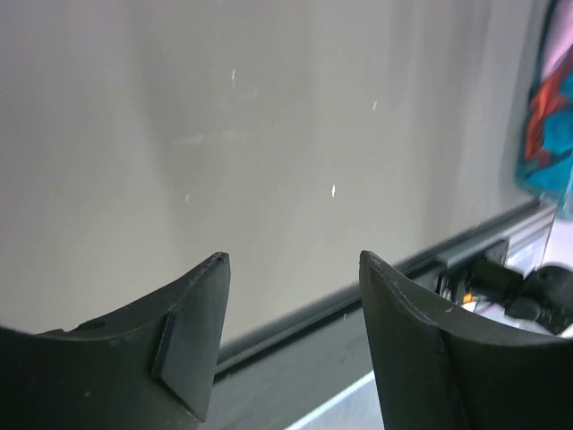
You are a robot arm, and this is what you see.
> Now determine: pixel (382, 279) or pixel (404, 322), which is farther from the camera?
pixel (382, 279)
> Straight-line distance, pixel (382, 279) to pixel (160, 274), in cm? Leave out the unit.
19.6
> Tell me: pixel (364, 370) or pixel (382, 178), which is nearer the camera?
pixel (382, 178)
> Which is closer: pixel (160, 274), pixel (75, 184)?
pixel (75, 184)
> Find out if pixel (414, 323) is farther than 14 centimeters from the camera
no
